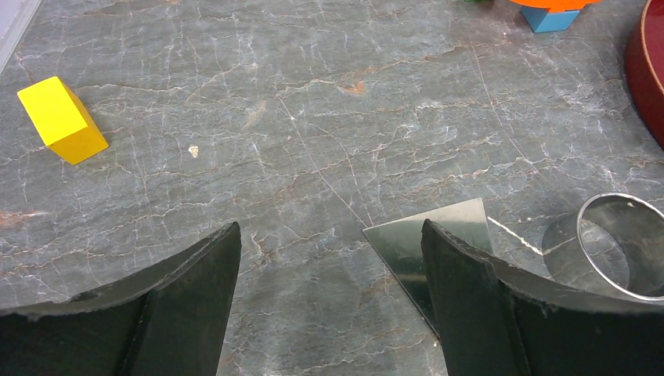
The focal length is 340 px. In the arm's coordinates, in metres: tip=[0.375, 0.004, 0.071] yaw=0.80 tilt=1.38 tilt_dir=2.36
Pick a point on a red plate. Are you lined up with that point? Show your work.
Red plate: pixel (644, 58)
Where the gripper would land if lowered vertically: (330, 266)
Offset right in the image ≈ 0.237 m
Offset up in the image ≈ 0.152 m
Image right, in the arm's axes = (cos(yaw), sin(yaw)) = (cos(0.80), sin(0.80)) = (0.697, 0.717)
Image up, in the arm's axes = (-sin(yaw), cos(yaw)) = (-0.717, 0.697)
Move = offset right * image right + offset up * image up = 0.237 * (0.697, 0.717) + 0.152 * (-0.717, 0.697) = (0.056, 0.276) m
New position = tip + move = (0.375, 0.004) + (0.056, 0.276) = (0.431, 0.280) m
Distance to move = sqrt(0.056^2 + 0.276^2) = 0.282 m
Lined up (within 0.02 m)? 0.282 >= 0.02, so no
